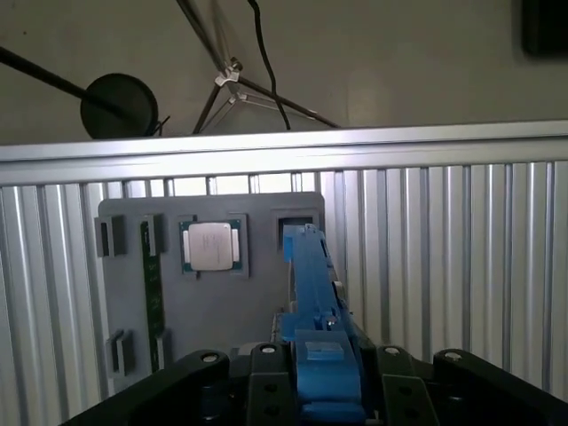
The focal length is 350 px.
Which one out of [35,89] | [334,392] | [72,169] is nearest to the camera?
[334,392]

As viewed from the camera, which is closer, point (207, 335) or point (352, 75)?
point (207, 335)

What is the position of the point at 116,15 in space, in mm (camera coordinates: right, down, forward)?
(-537, -652, 1118)

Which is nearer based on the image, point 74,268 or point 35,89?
point 74,268

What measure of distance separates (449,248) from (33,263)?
39.7 centimetres

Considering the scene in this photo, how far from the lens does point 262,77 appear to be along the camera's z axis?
112.1 cm

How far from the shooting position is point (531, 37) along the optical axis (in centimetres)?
110.8

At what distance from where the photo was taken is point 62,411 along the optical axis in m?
0.33

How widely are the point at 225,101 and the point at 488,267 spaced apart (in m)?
0.93

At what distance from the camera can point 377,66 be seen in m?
1.13

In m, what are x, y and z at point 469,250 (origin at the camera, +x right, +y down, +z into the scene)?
(0.182, 0.032, 0.343)

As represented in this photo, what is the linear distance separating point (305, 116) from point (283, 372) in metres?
1.00

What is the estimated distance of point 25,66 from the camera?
0.69 meters

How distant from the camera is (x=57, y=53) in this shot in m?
1.12

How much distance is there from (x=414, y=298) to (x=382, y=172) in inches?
5.00

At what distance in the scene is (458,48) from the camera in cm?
113.2

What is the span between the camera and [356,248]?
1.106 feet

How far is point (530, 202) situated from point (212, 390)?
1.179 feet

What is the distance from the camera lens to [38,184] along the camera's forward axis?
1.064 ft

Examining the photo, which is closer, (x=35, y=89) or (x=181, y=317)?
(x=181, y=317)

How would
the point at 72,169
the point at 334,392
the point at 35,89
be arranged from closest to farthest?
the point at 334,392, the point at 72,169, the point at 35,89

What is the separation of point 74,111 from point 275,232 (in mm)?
1094

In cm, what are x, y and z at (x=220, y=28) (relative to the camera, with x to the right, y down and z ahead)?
(-20.3, -60.7, 112.0)
